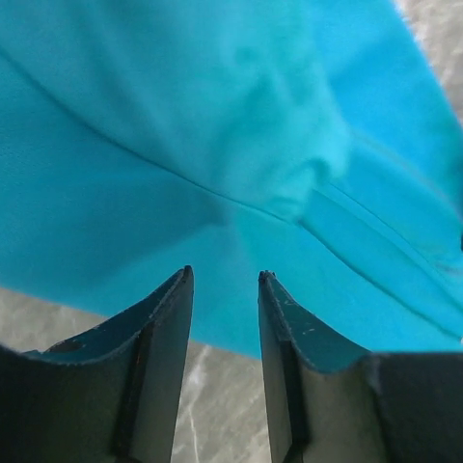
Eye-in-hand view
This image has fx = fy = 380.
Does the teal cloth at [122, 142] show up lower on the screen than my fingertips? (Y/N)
N.
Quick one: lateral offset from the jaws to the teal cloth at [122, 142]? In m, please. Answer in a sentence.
To line the gripper up with the teal cloth at [122, 142], it needs to move 0.046 meters to the left.
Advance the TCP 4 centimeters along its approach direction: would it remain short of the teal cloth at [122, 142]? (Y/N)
Y
